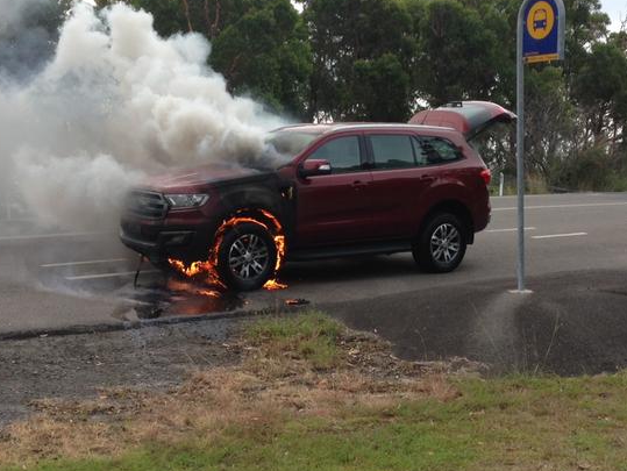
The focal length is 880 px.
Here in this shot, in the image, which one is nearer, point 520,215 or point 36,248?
point 520,215

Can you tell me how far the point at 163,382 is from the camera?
649cm

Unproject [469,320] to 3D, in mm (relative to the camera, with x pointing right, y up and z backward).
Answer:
(1450, -790, -8208)

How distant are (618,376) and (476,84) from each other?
30.4 m

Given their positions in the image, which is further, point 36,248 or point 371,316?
point 36,248

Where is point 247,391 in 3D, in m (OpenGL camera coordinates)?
(-0.47, -1.10, -6.23)

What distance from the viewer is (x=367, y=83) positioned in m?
32.1

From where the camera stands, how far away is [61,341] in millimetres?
7552

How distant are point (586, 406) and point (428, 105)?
30.4 meters

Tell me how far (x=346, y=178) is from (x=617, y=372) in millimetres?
4210

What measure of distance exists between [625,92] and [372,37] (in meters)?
12.8

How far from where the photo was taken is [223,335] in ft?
25.7

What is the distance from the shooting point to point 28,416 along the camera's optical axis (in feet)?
18.3

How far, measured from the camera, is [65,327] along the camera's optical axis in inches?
313

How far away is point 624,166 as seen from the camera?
31.6 m

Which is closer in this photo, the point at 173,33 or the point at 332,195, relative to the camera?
the point at 332,195

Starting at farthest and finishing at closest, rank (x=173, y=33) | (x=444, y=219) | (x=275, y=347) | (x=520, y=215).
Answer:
(x=173, y=33), (x=444, y=219), (x=520, y=215), (x=275, y=347)

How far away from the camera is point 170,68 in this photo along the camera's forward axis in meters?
11.5

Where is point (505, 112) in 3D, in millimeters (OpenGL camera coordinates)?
(2794, 1795, -12828)

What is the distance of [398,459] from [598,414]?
166 centimetres

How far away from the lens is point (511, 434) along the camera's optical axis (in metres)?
5.24

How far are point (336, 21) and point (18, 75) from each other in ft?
73.4

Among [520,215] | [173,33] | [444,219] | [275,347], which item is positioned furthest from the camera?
[173,33]
